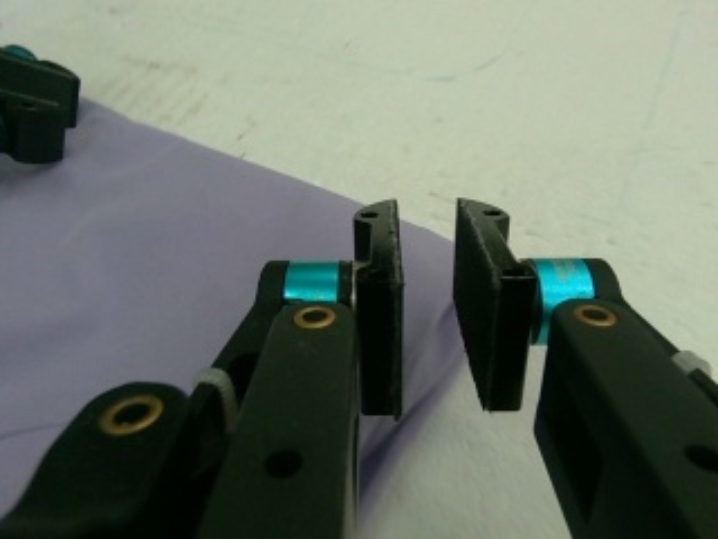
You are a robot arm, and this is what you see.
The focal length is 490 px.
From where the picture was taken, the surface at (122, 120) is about 23.5 cm away.
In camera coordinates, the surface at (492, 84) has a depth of 21.8 cm.
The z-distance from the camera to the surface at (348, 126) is 21.4 cm.
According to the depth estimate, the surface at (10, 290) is 18.6 cm from the camera.
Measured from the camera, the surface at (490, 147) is 19.6 cm away.
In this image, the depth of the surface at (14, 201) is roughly 21.2 cm.
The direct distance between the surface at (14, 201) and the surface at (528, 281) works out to 21.9 cm.
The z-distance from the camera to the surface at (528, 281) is 8.2 cm.
